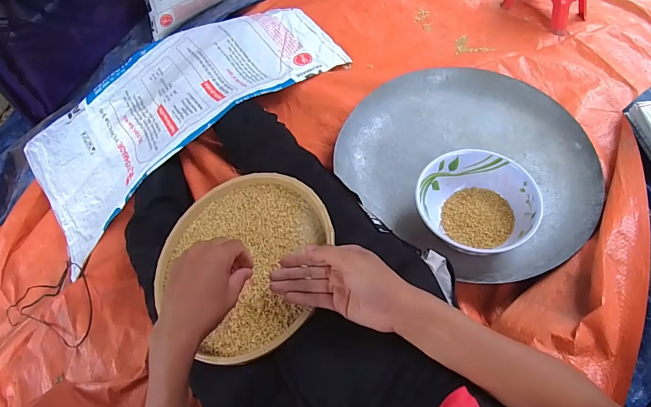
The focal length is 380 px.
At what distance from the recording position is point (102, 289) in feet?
2.174

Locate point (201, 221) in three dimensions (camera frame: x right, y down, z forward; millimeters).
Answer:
(-188, 24, 557)

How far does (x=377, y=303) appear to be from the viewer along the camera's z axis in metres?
0.351

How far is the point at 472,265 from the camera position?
54.2 centimetres

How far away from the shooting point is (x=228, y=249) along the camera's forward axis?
1.228 feet

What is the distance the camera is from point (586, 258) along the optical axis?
47.4cm

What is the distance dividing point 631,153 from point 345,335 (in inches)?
23.29

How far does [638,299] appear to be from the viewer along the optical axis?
0.362 metres

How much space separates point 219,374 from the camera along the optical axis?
431 mm

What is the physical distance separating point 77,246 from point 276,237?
1.948ft

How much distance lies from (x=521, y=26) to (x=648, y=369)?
862 mm

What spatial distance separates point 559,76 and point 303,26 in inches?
25.17

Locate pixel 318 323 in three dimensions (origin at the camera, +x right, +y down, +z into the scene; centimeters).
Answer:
(-0.9, 12.9, 40.3)

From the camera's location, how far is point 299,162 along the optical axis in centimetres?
58.0

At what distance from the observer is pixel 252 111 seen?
2.447 ft

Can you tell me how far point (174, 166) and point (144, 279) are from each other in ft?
0.968

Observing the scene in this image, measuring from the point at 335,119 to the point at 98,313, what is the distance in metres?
0.617

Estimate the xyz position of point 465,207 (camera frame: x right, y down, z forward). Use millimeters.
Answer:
(233, 3, 607)
